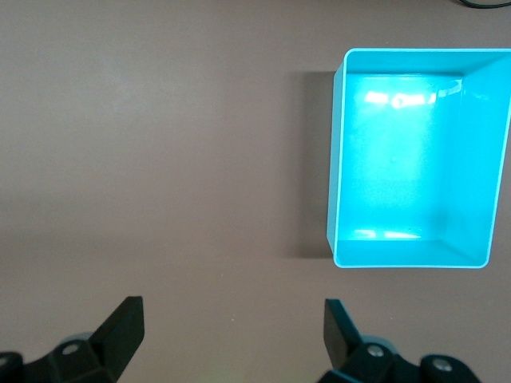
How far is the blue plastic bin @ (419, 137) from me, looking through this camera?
~539 millimeters

